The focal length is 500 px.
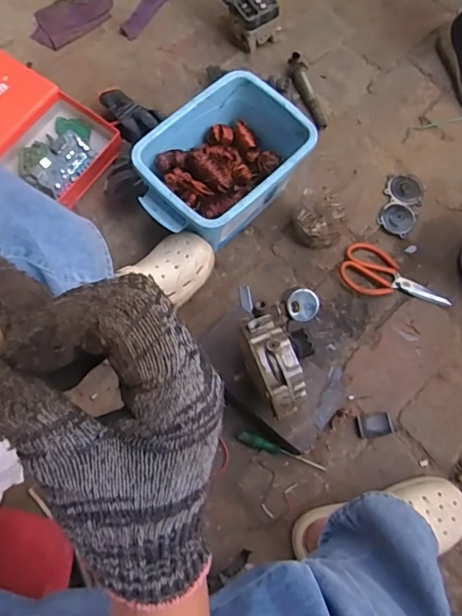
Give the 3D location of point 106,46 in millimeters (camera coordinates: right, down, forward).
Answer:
(-261, -547, 1036)

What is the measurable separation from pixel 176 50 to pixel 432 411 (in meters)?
0.855

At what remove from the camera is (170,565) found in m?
0.199

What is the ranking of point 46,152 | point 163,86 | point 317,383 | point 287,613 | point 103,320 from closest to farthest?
point 103,320
point 287,613
point 317,383
point 46,152
point 163,86

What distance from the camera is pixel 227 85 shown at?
81.8 cm

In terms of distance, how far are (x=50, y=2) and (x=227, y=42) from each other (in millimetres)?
407

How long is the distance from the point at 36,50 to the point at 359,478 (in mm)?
1039

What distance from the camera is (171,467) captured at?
17.9 centimetres

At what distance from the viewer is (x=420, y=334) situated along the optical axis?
0.846 meters

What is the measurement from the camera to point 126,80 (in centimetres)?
100.4

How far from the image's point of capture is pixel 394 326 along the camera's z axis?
2.792ft

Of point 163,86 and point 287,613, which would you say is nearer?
point 287,613

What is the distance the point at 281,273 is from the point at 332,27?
0.576 m

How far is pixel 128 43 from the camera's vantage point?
3.409 feet

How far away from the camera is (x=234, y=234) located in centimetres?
88.1

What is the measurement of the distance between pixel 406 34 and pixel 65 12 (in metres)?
0.730

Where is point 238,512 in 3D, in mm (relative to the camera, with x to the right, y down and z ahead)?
(10, 306, 747)

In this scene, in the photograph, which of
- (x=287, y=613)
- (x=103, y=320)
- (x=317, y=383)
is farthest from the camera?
(x=317, y=383)

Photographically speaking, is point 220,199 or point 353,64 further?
point 353,64

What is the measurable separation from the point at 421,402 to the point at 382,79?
65.3 cm

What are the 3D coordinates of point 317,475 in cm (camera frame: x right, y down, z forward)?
(13.1, 25.4, 75.6)

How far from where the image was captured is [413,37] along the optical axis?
1044 millimetres

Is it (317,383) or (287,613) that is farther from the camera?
(317,383)
